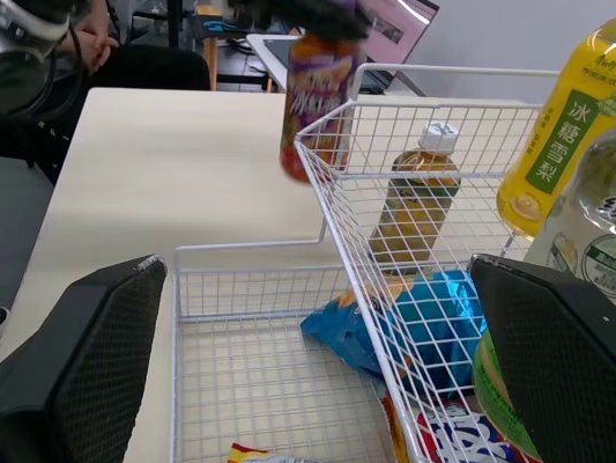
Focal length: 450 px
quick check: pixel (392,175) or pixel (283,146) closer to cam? pixel (392,175)
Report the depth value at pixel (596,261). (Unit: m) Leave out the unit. 0.149
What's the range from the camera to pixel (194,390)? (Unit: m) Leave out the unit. 0.353
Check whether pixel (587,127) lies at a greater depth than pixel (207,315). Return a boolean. False
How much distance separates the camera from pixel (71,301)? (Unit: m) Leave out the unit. 0.070
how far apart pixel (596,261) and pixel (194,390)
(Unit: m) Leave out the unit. 0.297
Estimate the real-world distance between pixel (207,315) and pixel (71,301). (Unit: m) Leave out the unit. 0.343
